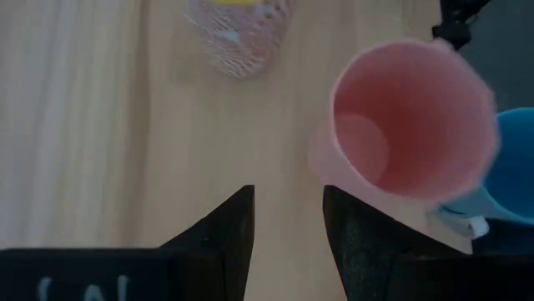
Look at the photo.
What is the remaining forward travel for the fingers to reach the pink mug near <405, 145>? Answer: 11.2 cm
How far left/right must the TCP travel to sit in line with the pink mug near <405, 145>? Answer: 10.0 cm right
